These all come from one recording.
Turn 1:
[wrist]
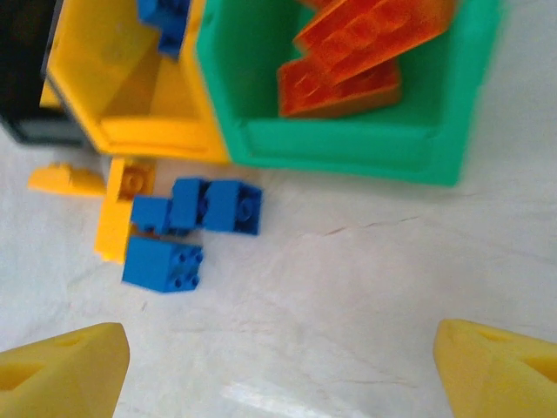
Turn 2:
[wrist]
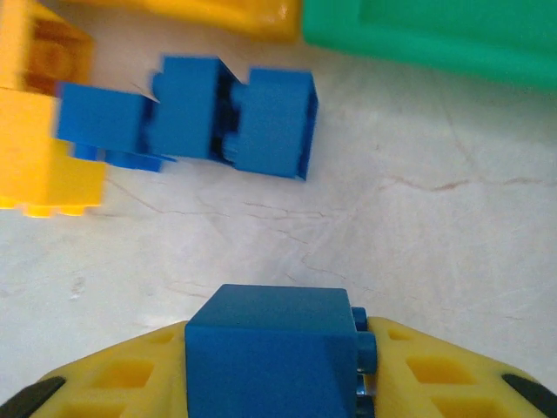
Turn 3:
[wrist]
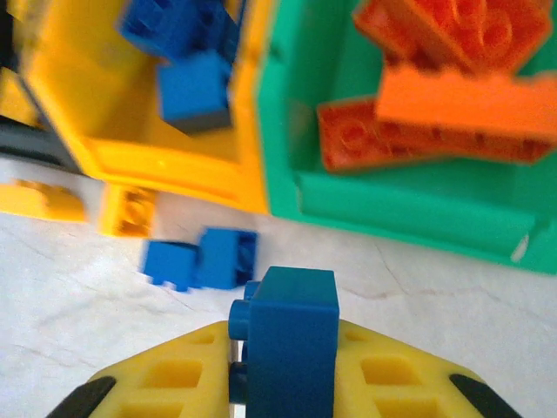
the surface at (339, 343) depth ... 7.5 centimetres
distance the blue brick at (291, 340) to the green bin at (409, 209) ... 8.6 centimetres
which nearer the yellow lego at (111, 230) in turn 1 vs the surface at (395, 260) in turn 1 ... the surface at (395, 260) in turn 1
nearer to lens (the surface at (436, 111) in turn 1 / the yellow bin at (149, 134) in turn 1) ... the surface at (436, 111) in turn 1
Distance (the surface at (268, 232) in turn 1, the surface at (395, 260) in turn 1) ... 7.9 centimetres
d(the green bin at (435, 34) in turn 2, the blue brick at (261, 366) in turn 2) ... 8.7 centimetres
